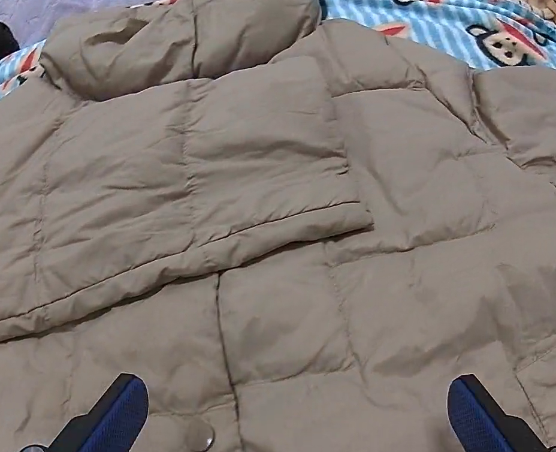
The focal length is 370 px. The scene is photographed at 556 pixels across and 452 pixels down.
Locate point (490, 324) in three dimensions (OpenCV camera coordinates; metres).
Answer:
(0.103, 0.045, 0.152)

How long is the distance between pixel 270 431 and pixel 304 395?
2.2 centimetres

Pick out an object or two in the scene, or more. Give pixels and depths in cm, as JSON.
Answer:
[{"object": "snap button", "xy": [202, 439], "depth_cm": 13.7}, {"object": "tan quilted puffer jacket", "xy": [281, 234], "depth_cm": 18.4}]

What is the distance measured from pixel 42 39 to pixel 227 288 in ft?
1.349

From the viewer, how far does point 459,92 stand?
237 millimetres

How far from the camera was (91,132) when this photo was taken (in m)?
0.212

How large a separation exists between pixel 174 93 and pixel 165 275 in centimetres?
12.7

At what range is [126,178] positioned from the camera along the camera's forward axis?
0.191m

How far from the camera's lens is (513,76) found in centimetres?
23.8

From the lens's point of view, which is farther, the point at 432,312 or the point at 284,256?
the point at 284,256

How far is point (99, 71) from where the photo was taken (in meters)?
0.236

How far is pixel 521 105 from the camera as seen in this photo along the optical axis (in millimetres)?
223

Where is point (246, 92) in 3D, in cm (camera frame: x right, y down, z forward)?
(-2.0, -8.5, 22.4)

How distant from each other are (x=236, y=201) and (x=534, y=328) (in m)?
0.171

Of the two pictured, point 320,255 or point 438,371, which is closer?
point 438,371

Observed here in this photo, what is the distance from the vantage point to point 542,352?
14.4cm

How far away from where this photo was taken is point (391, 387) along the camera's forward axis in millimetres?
141

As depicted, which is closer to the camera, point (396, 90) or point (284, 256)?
point (284, 256)
